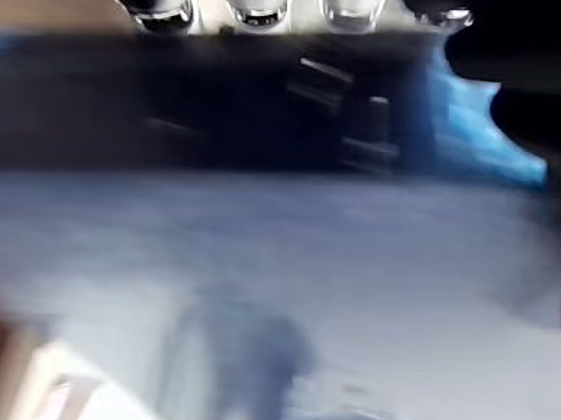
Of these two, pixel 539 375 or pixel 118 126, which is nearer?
pixel 118 126

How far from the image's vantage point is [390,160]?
79 millimetres

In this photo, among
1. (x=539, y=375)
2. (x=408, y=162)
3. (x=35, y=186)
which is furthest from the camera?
(x=539, y=375)

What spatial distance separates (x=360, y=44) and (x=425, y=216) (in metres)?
0.044

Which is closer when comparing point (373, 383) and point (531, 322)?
point (531, 322)

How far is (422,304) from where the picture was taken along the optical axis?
0.101 m

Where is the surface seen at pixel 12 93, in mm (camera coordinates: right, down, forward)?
(-63, -28, 111)

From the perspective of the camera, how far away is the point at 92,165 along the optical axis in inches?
3.69

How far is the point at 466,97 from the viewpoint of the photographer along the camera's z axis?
82mm

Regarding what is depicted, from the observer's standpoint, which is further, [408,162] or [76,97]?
[76,97]

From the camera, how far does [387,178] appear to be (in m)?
0.077

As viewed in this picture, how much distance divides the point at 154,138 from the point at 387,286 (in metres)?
0.060

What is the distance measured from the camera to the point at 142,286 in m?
0.123

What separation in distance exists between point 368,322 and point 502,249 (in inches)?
1.59

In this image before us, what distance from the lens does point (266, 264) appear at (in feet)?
0.332

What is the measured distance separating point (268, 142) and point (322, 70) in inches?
0.89

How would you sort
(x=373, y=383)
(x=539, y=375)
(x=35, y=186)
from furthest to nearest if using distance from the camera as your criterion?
(x=373, y=383) → (x=539, y=375) → (x=35, y=186)

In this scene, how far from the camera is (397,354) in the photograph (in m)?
0.123

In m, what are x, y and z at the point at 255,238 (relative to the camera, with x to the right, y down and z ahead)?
(-0.005, 0.006, 0.095)

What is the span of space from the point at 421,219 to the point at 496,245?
0.017 meters

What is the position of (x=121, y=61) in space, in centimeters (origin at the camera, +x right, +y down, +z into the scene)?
(-3.8, -3.6, 11.1)

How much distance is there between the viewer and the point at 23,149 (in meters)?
0.099

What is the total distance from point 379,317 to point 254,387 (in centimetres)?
8.0
